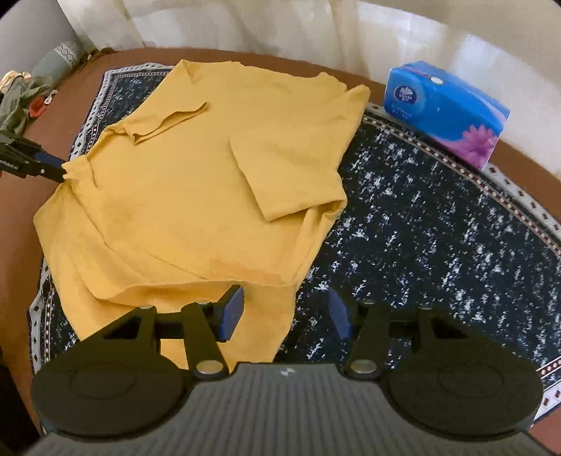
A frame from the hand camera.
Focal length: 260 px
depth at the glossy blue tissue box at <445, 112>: 19.1 centimeters
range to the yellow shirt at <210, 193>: 22.2 centimeters
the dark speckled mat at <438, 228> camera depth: 18.8 centimeters
